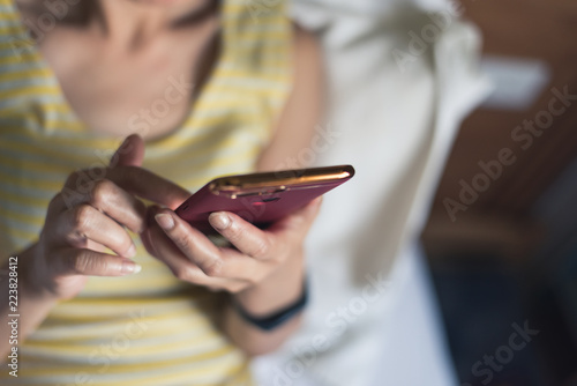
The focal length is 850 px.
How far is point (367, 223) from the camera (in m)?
0.984
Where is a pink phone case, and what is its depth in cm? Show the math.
Pixel: (254, 203)
Opposite edges: (178, 213), (353, 173)
Size in the image = √((353 − 178)² + (213 − 173)²) = 180 px
True size ≈ 12.0 cm
Distance from the camera = focal length × true size ÷ size in the image = 850 × 12.0 ÷ 180 = 56.7 cm
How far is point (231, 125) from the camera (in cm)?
82.4
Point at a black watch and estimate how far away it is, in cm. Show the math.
Pixel: (276, 316)
Opposite edges: (246, 320), (307, 302)
Size in the image = √((307 − 246)² + (320 − 302)²) = 64 px
True size ≈ 6.1 cm
Distance from the camera = focal length × true size ÷ size in the image = 850 × 6.1 ÷ 64 = 81.0 cm
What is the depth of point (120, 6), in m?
0.806
